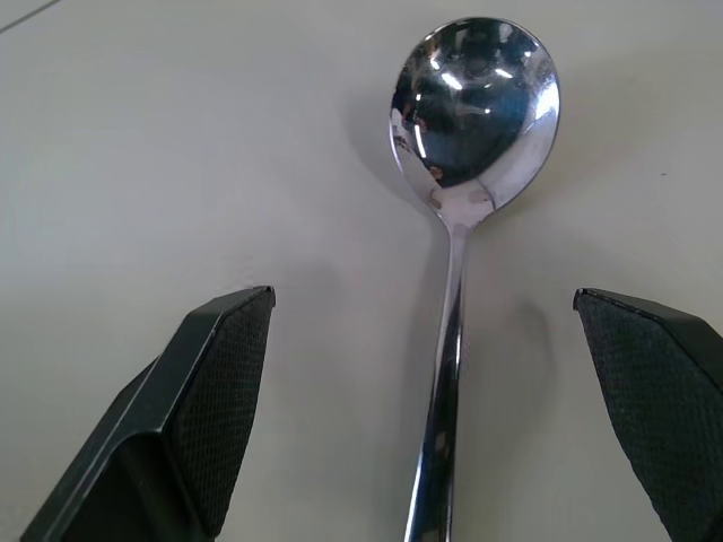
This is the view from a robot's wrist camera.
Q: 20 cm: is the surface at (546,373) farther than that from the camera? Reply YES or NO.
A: NO
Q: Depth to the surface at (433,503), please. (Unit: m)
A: 0.099 m
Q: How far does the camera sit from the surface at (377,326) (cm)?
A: 12.0 cm
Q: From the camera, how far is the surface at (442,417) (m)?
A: 0.107 m
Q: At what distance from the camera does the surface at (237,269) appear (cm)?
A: 13.1 cm
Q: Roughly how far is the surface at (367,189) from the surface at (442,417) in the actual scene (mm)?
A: 70 mm
